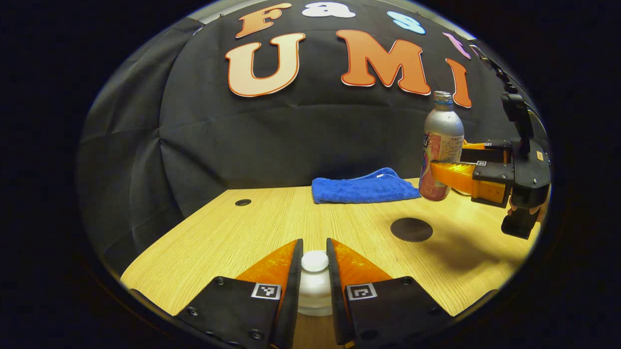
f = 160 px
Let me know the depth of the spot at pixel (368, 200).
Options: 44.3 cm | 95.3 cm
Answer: 44.3 cm
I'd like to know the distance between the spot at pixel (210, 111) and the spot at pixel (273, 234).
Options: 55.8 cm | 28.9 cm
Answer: 55.8 cm
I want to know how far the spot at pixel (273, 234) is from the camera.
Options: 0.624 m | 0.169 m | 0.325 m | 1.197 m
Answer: 0.325 m
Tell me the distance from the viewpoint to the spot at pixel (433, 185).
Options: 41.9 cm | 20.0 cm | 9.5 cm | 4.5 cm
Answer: 20.0 cm
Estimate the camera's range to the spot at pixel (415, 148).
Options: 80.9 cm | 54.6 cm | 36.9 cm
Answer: 54.6 cm
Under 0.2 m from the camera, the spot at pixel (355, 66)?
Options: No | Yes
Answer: No
